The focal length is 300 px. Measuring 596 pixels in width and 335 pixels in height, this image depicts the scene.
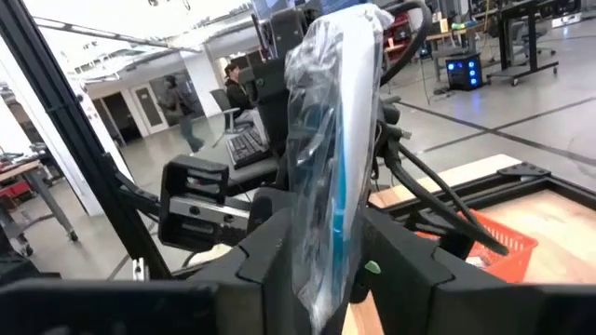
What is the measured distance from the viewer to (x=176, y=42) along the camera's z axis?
14.115 feet

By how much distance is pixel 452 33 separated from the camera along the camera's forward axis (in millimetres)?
4185

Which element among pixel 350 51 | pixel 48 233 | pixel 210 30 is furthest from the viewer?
pixel 210 30

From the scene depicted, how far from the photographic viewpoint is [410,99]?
4617mm

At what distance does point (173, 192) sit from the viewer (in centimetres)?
18.1

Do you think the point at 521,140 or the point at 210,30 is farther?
the point at 210,30

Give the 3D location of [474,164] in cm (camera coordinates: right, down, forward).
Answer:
(40.2, -1.0, 68.9)

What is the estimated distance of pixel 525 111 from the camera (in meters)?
3.004

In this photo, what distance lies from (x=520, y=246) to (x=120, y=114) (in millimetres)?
5076

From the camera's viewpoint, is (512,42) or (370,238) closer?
(370,238)

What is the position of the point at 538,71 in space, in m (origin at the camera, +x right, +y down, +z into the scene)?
(3.010, -1.219, 3.762)

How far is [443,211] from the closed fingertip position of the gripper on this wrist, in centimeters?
10.0

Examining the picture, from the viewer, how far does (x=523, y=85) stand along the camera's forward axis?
3.767 meters

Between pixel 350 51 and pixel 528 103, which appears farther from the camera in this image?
pixel 528 103

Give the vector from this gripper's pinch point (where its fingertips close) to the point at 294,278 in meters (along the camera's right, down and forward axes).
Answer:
(-0.012, 0.023, 0.004)

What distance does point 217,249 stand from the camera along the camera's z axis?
67.5cm

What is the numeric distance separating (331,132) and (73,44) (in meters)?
5.185

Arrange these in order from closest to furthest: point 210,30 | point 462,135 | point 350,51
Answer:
point 350,51, point 462,135, point 210,30

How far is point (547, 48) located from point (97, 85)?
21.361ft

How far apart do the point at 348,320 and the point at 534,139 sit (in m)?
2.791

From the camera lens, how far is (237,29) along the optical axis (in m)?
4.396

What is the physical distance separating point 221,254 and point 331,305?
593 mm

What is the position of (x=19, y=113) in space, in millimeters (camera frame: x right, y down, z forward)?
(-3668, -727, 3944)

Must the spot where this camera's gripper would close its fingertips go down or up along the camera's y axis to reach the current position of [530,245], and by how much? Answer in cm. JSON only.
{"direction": "down", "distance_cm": 7.7}

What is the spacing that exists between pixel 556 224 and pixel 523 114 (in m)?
3.144

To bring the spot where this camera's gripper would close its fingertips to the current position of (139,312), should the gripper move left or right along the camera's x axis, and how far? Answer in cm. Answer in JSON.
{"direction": "left", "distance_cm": 3.0}

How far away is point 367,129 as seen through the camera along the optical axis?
8.4cm
